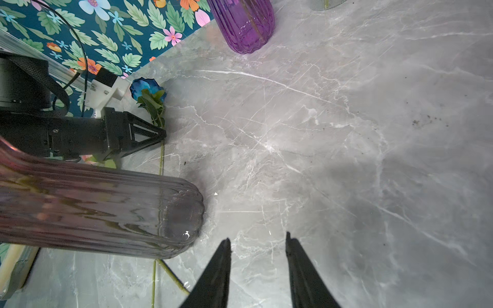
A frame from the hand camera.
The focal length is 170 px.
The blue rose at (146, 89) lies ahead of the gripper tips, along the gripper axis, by 14.0 inches.
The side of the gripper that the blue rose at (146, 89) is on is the left.
